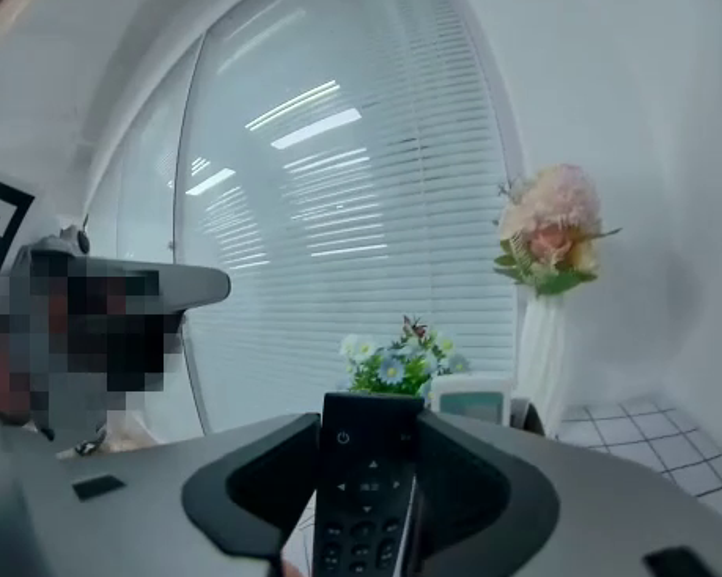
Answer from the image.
- the point at [206, 159] z distance from camera (m): 0.71
- which farther the point at [507, 173] or the point at [397, 120]: point at [397, 120]
- depth reading for the point at [519, 117] (m): 0.31
- the point at [496, 154] range from camera (m): 0.37
- depth to the point at [381, 329] (m): 0.49
- d(the point at [464, 230], the point at [381, 329]) (m): 0.26
